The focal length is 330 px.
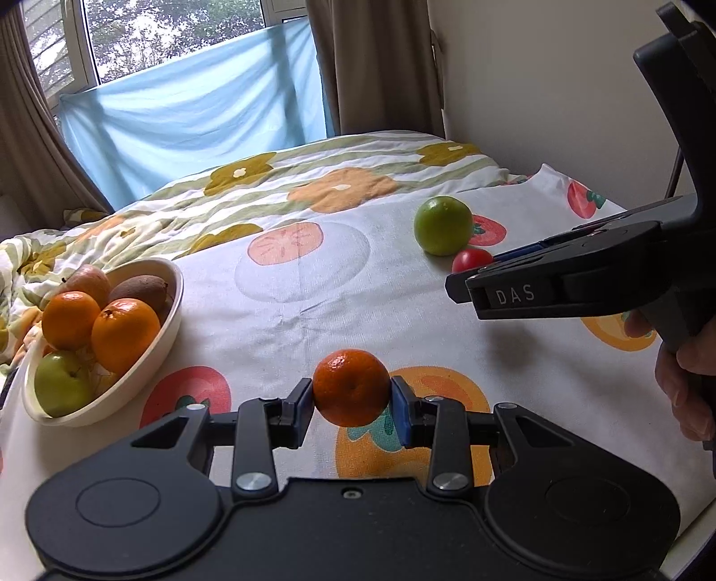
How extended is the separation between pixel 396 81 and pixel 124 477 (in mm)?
1586

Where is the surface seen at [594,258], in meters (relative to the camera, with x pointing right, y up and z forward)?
(0.070, 0.015, 0.077)

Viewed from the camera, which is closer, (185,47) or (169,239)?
(169,239)

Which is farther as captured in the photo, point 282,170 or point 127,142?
point 127,142

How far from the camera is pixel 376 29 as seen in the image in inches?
40.04

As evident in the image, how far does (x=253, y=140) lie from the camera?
1.380 meters

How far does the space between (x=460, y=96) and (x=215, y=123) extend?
1085 millimetres

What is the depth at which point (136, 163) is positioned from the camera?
1.253 m

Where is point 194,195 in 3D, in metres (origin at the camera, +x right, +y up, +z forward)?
(-0.556, 0.407, 1.034)

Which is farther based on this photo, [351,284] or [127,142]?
[127,142]

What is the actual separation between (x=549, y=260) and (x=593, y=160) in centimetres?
87.5

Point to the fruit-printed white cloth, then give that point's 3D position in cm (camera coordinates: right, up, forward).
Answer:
(303, 313), at (-3.7, -0.3, 25.2)

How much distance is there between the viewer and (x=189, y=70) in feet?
3.520

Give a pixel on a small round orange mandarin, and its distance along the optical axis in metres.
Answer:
(351, 387), 0.134 metres

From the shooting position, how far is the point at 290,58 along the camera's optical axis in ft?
3.866

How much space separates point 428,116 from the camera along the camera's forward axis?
132.4cm

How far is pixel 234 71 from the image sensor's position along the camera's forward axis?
1.146 metres

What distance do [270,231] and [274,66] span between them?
133.5cm

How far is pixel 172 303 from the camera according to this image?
265 mm
